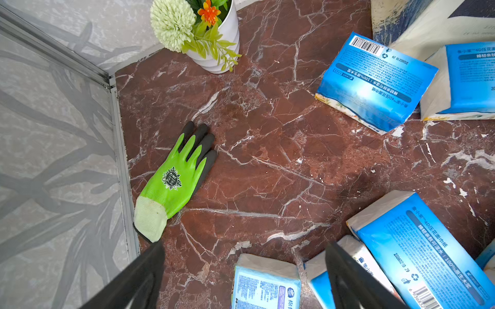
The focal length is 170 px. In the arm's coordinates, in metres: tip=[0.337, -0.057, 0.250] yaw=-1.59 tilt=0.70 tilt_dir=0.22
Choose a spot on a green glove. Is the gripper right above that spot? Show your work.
Green glove: pixel (176, 181)
Where the gripper would land: (270, 209)
Gap right in the image ≈ -0.189 m
Gap up in the image ≈ 0.048 m
Image right, in the arm's axes = (cos(yaw), sin(yaw)) = (cos(-1.59), sin(-1.59)) = (-0.019, -1.000)
Image up, in the arm's axes = (-sin(yaw), cos(yaw)) = (1.000, -0.019)
Move = gap right × image right + gap up × image up = -0.189 × (-0.019, -1.000) + 0.048 × (1.000, -0.019) = (0.052, 0.188) m
New position = tip + move = (0.337, -0.057) + (0.052, 0.188) = (0.389, 0.131) m
Distance to move = √(0.052² + 0.188²) = 0.195 m
Lined up (within 0.02 m)? 0.195 ≥ 0.02, so no
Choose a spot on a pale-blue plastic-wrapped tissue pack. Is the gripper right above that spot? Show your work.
Pale-blue plastic-wrapped tissue pack: pixel (267, 281)
Where the gripper would land: (270, 209)
Gap right in the image ≈ -0.005 m
Gap up in the image ≈ -0.091 m
Image right, in the arm's axes = (cos(yaw), sin(yaw)) = (cos(-1.59), sin(-1.59)) = (-0.019, -1.000)
Image up, in the arm's axes = (-sin(yaw), cos(yaw)) = (1.000, -0.019)
Move = gap right × image right + gap up × image up = -0.005 × (-0.019, -1.000) + (-0.091) × (1.000, -0.019) = (-0.091, 0.007) m
New position = tip + move = (0.337, -0.057) + (-0.091, 0.007) = (0.246, -0.050) m
Distance to move = √((-0.091)² + 0.007²) = 0.091 m
Lined up (within 0.02 m)? 0.091 ≥ 0.02, so no
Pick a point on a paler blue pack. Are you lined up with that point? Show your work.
Paler blue pack: pixel (375, 83)
Where the gripper would land: (270, 209)
Gap right in the image ≈ 0.161 m
Gap up in the image ≈ 0.176 m
Image right, in the arm's axes = (cos(yaw), sin(yaw)) = (cos(-1.59), sin(-1.59)) = (-0.019, -1.000)
Image up, in the arm's axes = (-sin(yaw), cos(yaw)) = (1.000, -0.019)
Move = gap right × image right + gap up × image up = 0.161 × (-0.019, -1.000) + 0.176 × (1.000, -0.019) = (0.173, -0.164) m
New position = tip + move = (0.337, -0.057) + (0.173, -0.164) = (0.510, -0.221) m
Distance to move = √(0.173² + (-0.164)²) = 0.238 m
Lined up (within 0.02 m)? 0.238 ≥ 0.02, so no
